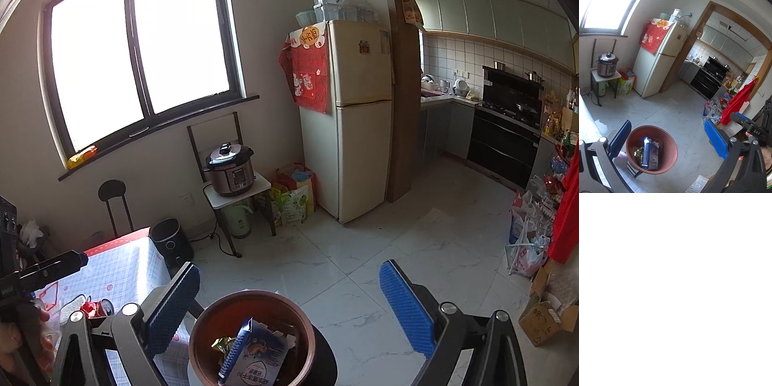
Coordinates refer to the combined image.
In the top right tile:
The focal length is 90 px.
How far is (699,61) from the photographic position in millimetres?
3189

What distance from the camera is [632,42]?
1.248 metres

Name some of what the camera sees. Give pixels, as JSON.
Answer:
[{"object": "wood-framed doorway", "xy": [742, 22]}]

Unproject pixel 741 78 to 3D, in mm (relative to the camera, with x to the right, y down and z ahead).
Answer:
(2103, -556, 2316)

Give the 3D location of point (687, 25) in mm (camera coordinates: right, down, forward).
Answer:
(226, -1176, 1171)

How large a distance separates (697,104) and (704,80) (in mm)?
969

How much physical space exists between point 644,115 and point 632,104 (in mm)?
294

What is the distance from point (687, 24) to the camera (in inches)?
45.42

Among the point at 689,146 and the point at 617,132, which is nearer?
the point at 617,132

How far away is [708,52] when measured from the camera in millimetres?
3065

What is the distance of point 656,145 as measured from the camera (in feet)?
1.524

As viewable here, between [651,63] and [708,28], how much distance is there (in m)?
2.746

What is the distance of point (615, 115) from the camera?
106.1 cm

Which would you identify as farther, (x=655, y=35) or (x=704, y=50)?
(x=704, y=50)

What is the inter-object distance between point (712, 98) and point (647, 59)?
7.943 ft

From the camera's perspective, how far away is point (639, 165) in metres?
0.305

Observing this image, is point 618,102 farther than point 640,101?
No

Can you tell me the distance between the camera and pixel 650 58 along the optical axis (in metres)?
1.285
